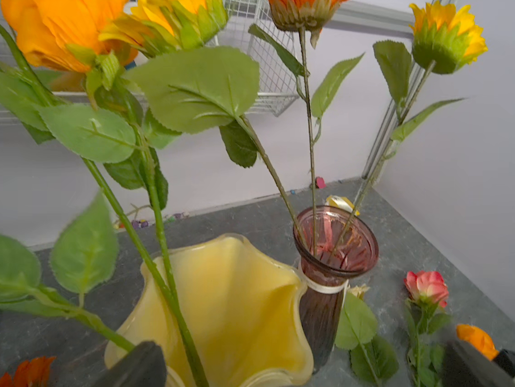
What's the left-right and up-down distance between where the gripper is pointing and the orange flower at [59, 7]?
To center the orange flower at [59, 7] on the tool axis, the gripper moves 14.7 cm to the left and 9.3 cm up.
distance from camera to the orange flower at [59, 7]?
The orange flower at [59, 7] appears at a camera distance of 18.9 cm.
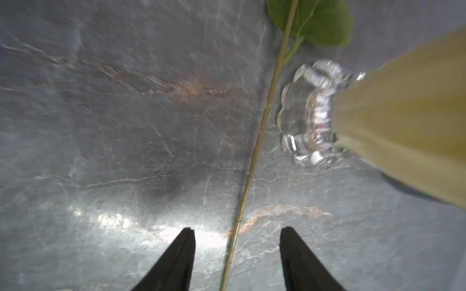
What's the left-right and up-down distance between where the gripper is pointing and the stem at [300, 38]?
To center the stem at [300, 38] on the tool axis, the gripper moves 4.9 cm to the right and 9.8 cm up.
distance from camera to the stem at [300, 38]?
The stem at [300, 38] appears at a camera distance of 12.3 cm.
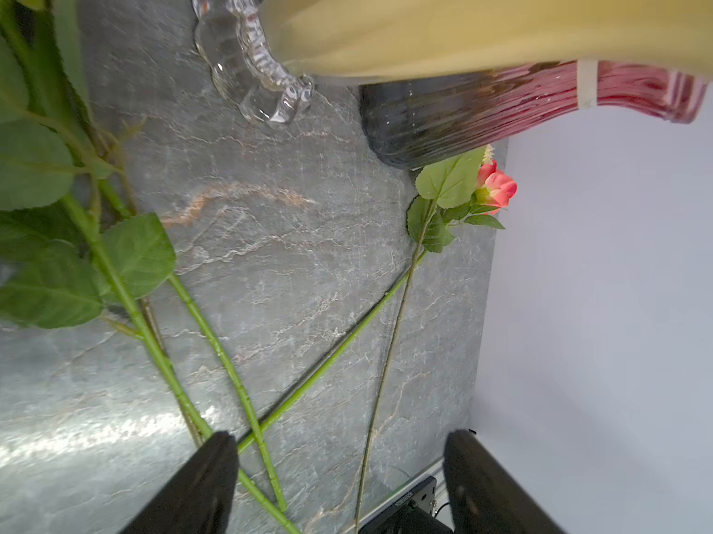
What's the left-right and up-down distance between where the gripper is pointing and the green stem at [79, 215]?
To center the green stem at [79, 215] on the tool axis, the gripper moves 11.0 cm to the left and 4.8 cm up.
distance from camera to the green stem at [79, 215]?
The green stem at [79, 215] appears at a camera distance of 13.2 cm.
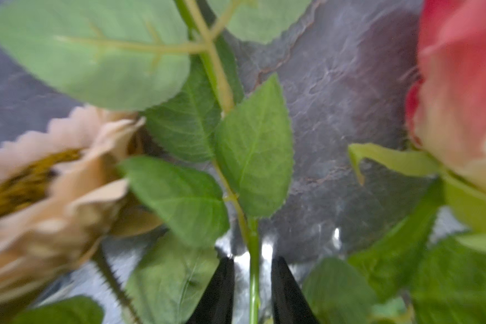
What's the left-right and up-down distance between where the gripper is pointing and the leaf at [96, 48]?
To center the leaf at [96, 48] on the tool axis, the gripper moves 4.4 cm to the left and 9.1 cm up.
distance from camera to the leaf at [96, 48]?
The leaf at [96, 48] appears at a camera distance of 5.3 cm.
